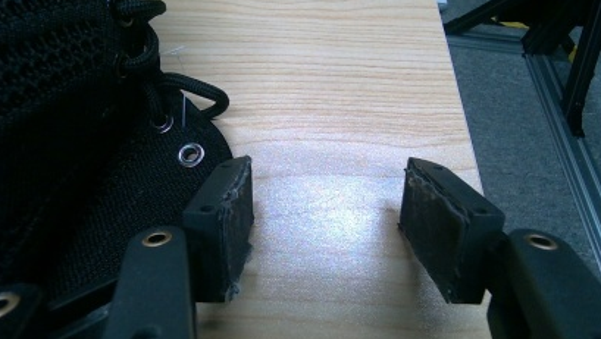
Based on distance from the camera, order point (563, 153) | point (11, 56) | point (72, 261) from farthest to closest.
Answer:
1. point (563, 153)
2. point (72, 261)
3. point (11, 56)

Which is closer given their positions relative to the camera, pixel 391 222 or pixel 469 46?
pixel 391 222

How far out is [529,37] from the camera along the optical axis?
3.616 feet

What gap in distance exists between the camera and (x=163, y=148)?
12.1cm

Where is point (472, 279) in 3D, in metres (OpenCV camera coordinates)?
(0.039, 0.025, 0.071)

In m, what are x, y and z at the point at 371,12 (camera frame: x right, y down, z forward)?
(0.037, -0.083, 0.167)

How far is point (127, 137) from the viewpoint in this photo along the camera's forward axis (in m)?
0.120

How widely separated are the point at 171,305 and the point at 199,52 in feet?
0.425

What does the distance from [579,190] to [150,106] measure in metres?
1.134

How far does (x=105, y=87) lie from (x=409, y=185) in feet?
0.312

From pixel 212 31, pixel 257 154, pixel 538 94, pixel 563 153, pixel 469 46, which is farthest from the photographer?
pixel 469 46

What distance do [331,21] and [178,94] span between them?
3.42 inches

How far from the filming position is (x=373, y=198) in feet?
0.394

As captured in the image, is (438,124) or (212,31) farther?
(212,31)

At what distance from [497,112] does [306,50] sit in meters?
1.064

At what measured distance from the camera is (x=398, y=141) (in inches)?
5.16

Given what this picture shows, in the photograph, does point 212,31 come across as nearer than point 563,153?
Yes

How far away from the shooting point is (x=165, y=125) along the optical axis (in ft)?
0.409

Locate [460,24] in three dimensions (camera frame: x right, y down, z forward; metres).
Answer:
(0.556, -0.506, 1.103)

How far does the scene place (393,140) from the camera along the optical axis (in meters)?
0.131

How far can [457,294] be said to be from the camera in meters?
0.072

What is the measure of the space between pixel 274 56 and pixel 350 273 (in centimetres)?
10.3

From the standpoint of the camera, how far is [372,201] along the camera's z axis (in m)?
0.119
